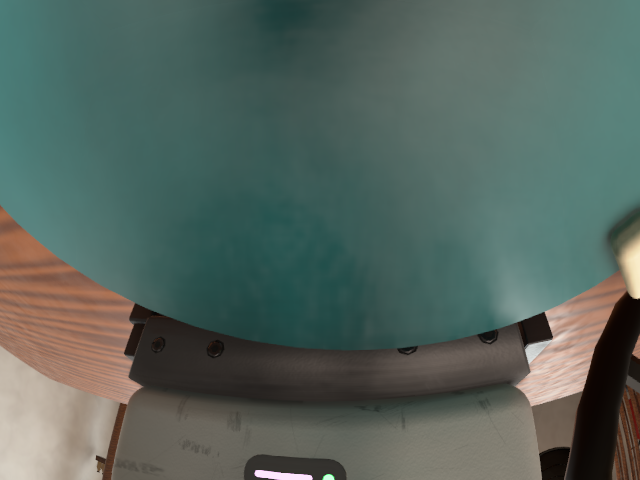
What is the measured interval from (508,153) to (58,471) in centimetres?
515.7

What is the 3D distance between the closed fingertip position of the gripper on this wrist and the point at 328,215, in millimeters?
101

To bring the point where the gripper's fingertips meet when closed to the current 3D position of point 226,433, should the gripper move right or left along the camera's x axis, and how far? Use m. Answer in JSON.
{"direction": "left", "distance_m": 0.024}

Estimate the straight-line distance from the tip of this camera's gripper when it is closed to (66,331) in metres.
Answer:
0.53

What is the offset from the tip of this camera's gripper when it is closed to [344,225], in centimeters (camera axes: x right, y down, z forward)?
(-0.3, 0.9, -10.0)

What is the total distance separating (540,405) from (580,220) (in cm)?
574.0

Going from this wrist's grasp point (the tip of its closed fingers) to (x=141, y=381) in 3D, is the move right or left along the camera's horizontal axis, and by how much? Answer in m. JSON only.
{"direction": "left", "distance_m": 0.050}

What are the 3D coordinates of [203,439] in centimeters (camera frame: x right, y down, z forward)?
(-2.4, 4.1, 5.1)

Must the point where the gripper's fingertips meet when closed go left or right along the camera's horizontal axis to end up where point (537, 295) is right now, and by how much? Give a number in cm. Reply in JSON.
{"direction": "right", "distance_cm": 2.9}

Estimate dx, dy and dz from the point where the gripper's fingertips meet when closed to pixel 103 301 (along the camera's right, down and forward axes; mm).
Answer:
(-247, 79, 153)

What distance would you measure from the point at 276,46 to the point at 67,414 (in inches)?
197.74

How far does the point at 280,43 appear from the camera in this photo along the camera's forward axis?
0.061 ft

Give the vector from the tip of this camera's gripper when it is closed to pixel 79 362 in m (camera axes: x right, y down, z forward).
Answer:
(-0.574, 0.300, 0.409)

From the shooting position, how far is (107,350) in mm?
416

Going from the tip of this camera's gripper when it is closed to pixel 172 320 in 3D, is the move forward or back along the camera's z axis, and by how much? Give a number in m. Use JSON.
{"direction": "back", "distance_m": 0.056}

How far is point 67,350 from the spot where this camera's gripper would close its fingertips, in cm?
69.8

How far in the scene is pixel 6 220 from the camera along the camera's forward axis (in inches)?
7.70

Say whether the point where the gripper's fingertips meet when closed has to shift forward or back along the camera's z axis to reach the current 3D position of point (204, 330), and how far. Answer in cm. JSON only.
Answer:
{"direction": "back", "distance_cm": 6.0}

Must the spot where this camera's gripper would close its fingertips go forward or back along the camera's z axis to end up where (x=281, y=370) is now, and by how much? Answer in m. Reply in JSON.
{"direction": "back", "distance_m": 0.070}

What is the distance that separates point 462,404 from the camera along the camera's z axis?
48 millimetres
